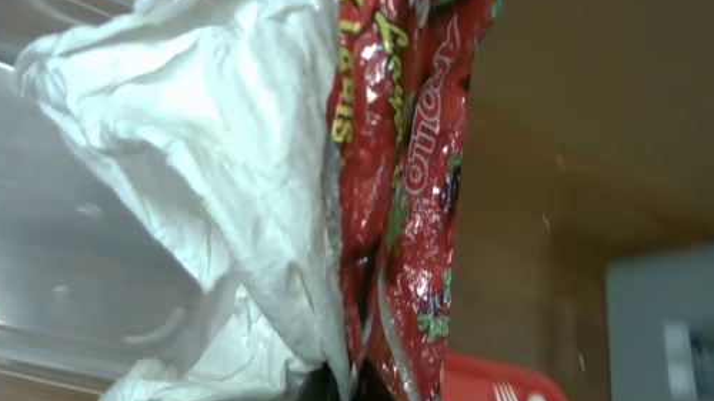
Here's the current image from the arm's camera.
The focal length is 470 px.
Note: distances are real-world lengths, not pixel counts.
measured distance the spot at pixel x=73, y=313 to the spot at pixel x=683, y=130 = 0.53 m
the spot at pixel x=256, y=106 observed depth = 0.09 m
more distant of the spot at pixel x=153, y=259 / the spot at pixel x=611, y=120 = the spot at pixel x=611, y=120
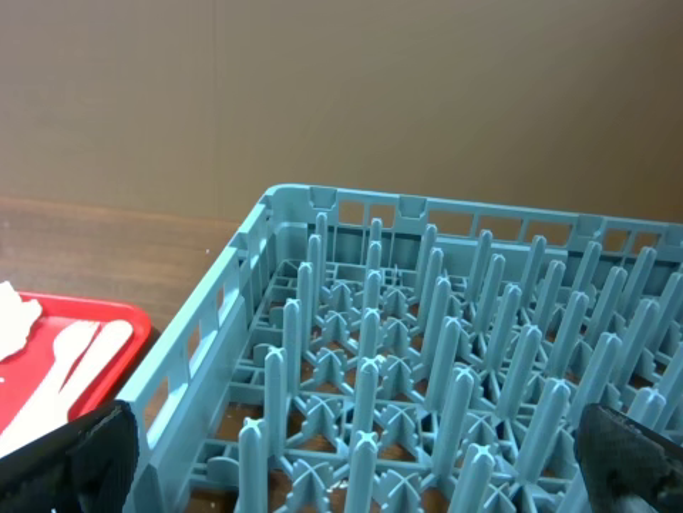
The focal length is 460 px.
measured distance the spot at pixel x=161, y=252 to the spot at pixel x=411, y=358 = 0.32 m
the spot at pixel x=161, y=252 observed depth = 0.54 m
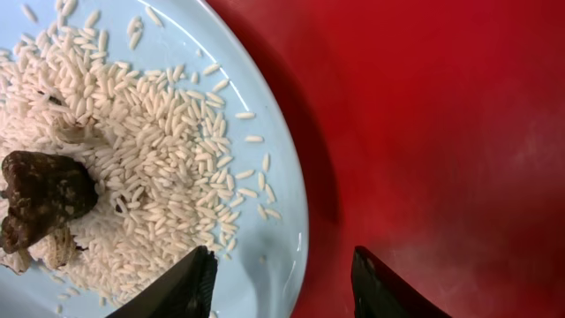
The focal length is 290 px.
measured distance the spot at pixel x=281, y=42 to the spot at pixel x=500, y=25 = 0.06 m
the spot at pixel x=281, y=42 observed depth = 0.09 m
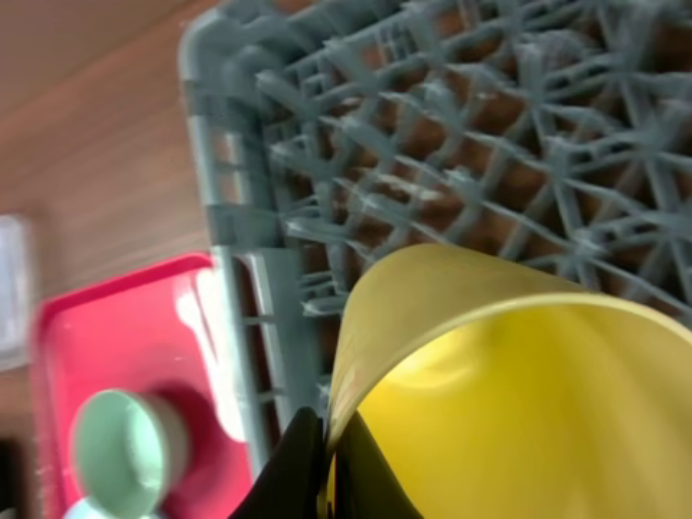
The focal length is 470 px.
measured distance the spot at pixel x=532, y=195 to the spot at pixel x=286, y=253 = 0.19 m
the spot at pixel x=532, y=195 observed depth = 0.32 m
